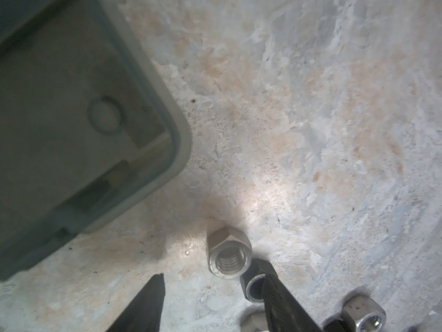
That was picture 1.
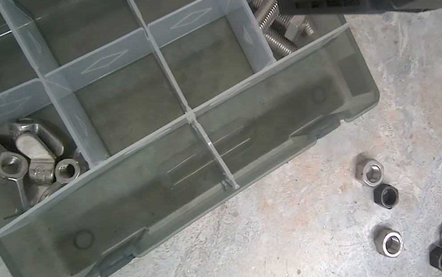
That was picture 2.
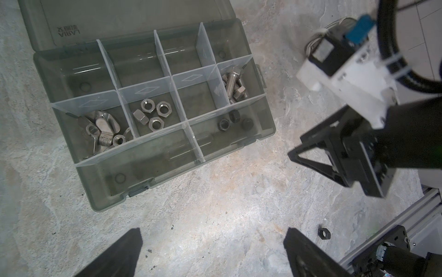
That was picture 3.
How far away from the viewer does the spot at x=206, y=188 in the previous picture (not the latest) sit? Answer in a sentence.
From the lens, the spot at x=206, y=188 in the previous picture (not the latest) is about 10.6 inches away.
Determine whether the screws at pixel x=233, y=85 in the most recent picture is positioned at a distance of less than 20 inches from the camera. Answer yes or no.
yes
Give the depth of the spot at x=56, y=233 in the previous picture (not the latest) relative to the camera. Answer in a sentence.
The camera sees the spot at x=56, y=233 in the previous picture (not the latest) at a depth of 10.1 inches.
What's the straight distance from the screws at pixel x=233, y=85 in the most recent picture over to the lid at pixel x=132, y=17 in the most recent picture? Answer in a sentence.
Measured in 3D, the distance from the screws at pixel x=233, y=85 in the most recent picture to the lid at pixel x=132, y=17 in the most recent picture is 8.0 inches.
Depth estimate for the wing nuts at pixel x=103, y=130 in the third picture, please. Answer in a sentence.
The depth of the wing nuts at pixel x=103, y=130 in the third picture is 8.9 inches.
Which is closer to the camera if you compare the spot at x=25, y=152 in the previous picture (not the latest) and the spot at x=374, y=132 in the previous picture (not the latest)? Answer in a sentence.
Between the spot at x=25, y=152 in the previous picture (not the latest) and the spot at x=374, y=132 in the previous picture (not the latest), the one closer to the camera is the spot at x=25, y=152 in the previous picture (not the latest).
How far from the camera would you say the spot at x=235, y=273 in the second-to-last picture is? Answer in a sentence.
From the lens, the spot at x=235, y=273 in the second-to-last picture is about 10.7 inches away.
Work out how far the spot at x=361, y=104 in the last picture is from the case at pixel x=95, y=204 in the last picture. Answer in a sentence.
The vector from the spot at x=361, y=104 in the last picture to the case at pixel x=95, y=204 in the last picture has a length of 12.6 inches.
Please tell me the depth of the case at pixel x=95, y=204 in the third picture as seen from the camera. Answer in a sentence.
In camera coordinates, the case at pixel x=95, y=204 in the third picture has a depth of 7.8 inches.
